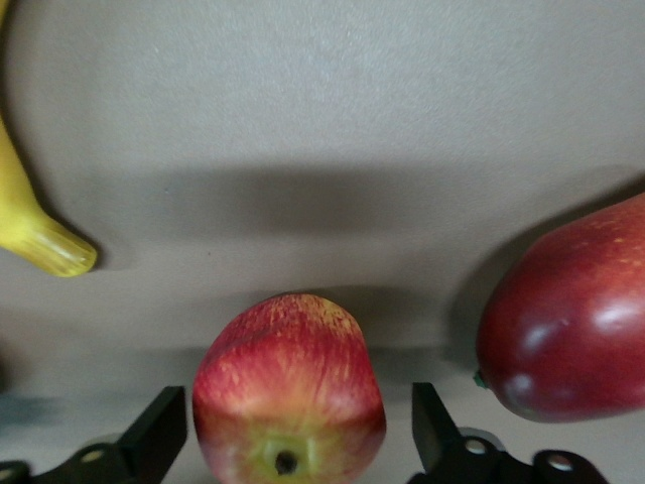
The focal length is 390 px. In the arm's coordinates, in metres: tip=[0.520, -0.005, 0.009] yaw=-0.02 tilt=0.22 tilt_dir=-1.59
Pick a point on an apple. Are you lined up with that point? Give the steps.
Apple: at (287, 402)
Spot straight below the gripper: (303, 369)
Gap right in the picture ~ -0.001 m
Gap up in the picture ~ 0.028 m, ignoring height (the point only appears below the landing spot because of the viewpoint)
Picture right, in the arm's axes = (cos(yaw), sin(yaw)) = (cos(-0.02), sin(-0.02)) = (1.000, -0.020)
Picture up, in the arm's axes = (-sin(yaw), cos(yaw)) = (0.020, 1.000)
Move = gap right * picture right + gap up * picture up = -0.001 * (1.000, -0.020) + 0.028 * (0.020, 1.000) = (0.000, 0.028) m
Target = tip + move = (0.520, -0.005) + (0.000, 0.028) = (0.520, 0.023) m
Length of the move = sqrt(0.000**2 + 0.028**2) = 0.028 m
Lined up (within 0.02 m)? 0.028 >= 0.02, so no
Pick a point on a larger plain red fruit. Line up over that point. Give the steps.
Larger plain red fruit: at (560, 338)
Spot straight below the gripper: (303, 369)
Gap right in the picture ~ 0.088 m
Gap up in the picture ~ 0.041 m
Picture right, in the arm's axes = (cos(yaw), sin(yaw)) = (cos(-0.02), sin(-0.02)) = (1.000, -0.020)
Picture up, in the arm's axes = (-sin(yaw), cos(yaw)) = (0.020, 1.000)
Move = gap right * picture right + gap up * picture up = 0.088 * (1.000, -0.020) + 0.041 * (0.020, 1.000) = (0.089, 0.039) m
Target = tip + move = (0.520, -0.005) + (0.089, 0.039) = (0.609, 0.034) m
Length of the move = sqrt(0.089**2 + 0.039**2) = 0.097 m
Lined up already (within 0.02 m)? 0.097 >= 0.02, so no
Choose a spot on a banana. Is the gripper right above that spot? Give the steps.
Banana: at (30, 232)
Spot straight below the gripper: (303, 369)
Gap right in the picture ~ -0.097 m
Gap up in the picture ~ 0.072 m
Picture right, in the arm's axes = (cos(yaw), sin(yaw)) = (cos(-0.02), sin(-0.02)) = (1.000, -0.020)
Picture up, in the arm's axes = (-sin(yaw), cos(yaw)) = (0.020, 1.000)
Move = gap right * picture right + gap up * picture up = -0.097 * (1.000, -0.020) + 0.072 * (0.020, 1.000) = (-0.096, 0.074) m
Target = tip + move = (0.520, -0.005) + (-0.096, 0.074) = (0.424, 0.069) m
Length of the move = sqrt((-0.096)**2 + 0.074**2) = 0.121 m
Lined up (within 0.02 m)? 0.121 >= 0.02, so no
